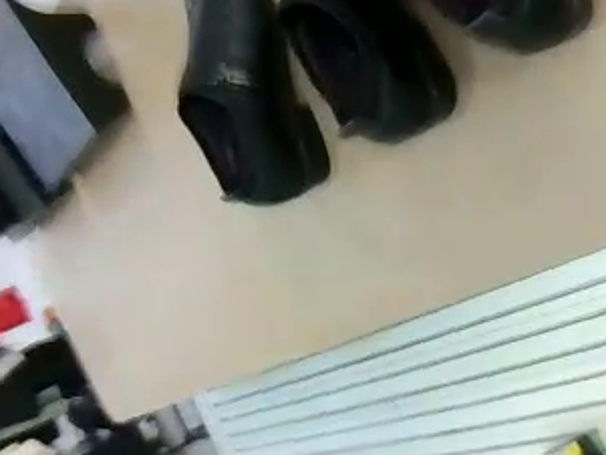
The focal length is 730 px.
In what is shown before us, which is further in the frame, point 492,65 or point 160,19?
point 160,19

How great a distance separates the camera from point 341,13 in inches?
19.07

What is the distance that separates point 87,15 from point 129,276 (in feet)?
1.221

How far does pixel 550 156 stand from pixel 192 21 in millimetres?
365

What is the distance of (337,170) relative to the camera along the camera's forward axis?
0.667 meters

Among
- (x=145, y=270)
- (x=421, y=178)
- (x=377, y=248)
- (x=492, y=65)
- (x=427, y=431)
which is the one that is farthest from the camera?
(x=145, y=270)

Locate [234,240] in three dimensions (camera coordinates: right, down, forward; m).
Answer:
(-0.077, 0.014, 0.820)

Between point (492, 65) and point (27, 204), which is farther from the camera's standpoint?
point (27, 204)

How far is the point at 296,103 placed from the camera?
0.667 m

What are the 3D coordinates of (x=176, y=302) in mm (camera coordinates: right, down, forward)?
(-170, 99, 966)

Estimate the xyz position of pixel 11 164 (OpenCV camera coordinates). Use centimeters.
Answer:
(-44.0, -9.8, 104.3)

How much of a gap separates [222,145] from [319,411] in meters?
0.524

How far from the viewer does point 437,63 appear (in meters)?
0.531

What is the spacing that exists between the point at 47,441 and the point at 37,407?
0.116m

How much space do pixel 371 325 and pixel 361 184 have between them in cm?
14.0

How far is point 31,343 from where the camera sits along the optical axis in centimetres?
233.3

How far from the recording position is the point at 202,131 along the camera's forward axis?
65.7cm

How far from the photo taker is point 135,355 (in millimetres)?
1113

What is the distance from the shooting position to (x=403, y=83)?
1.643ft

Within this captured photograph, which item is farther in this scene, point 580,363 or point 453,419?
point 453,419

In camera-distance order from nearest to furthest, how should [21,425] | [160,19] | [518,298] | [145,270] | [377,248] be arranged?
[377,248] → [518,298] → [160,19] → [145,270] → [21,425]

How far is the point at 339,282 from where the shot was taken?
28.08 inches

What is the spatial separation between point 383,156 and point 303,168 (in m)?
0.075
